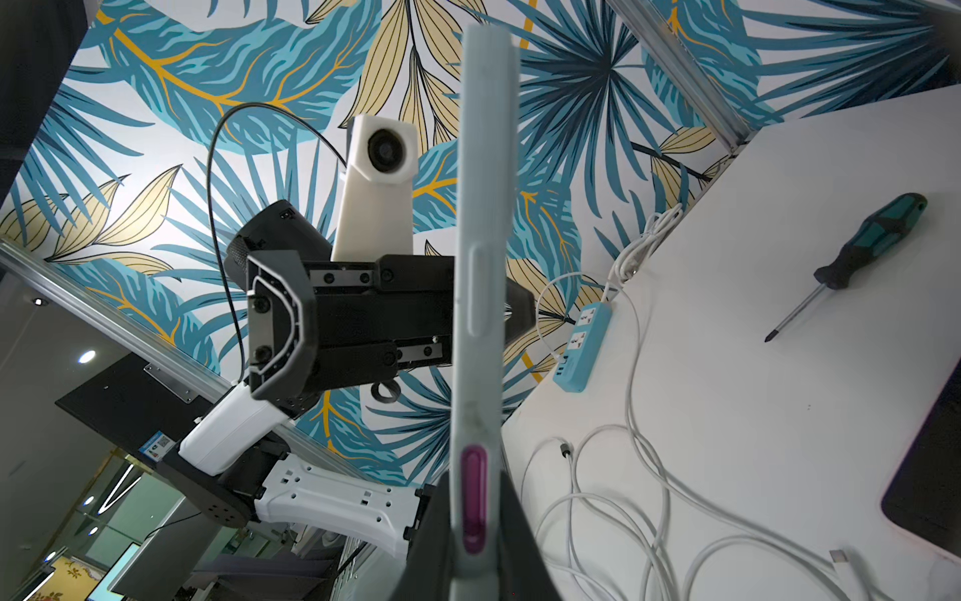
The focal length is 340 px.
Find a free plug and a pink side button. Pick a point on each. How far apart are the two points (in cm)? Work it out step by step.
Free plug: pixel (838, 558), depth ≈ 23.2 cm
Pink side button: pixel (475, 500), depth ≈ 6.8 cm
Gap in the image plane ≈ 28.3 cm
Depth gap = 23.2 - 6.8 = 16.4 cm
Total distance = sqrt(gap in the image plane^2 + depth gap^2) = sqrt(28.3^2 + 16.4^2) = 32.7 cm
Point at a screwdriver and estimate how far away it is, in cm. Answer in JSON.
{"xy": [858, 255], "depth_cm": 32.3}
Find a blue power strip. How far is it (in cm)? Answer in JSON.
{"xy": [582, 342], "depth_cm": 58.4}
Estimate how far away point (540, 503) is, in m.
0.486
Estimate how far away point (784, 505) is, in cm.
27.7
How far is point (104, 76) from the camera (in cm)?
54.7
